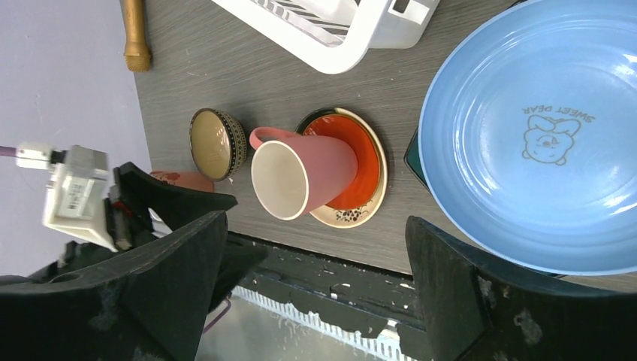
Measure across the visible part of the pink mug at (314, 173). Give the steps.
Real size: about 11.7 cm
Endpoints: (252, 173), (356, 173)
Apparent size = 356 - 252 = 104 px
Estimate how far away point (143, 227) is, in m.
0.294
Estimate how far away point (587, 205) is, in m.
0.240
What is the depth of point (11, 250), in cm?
65.4
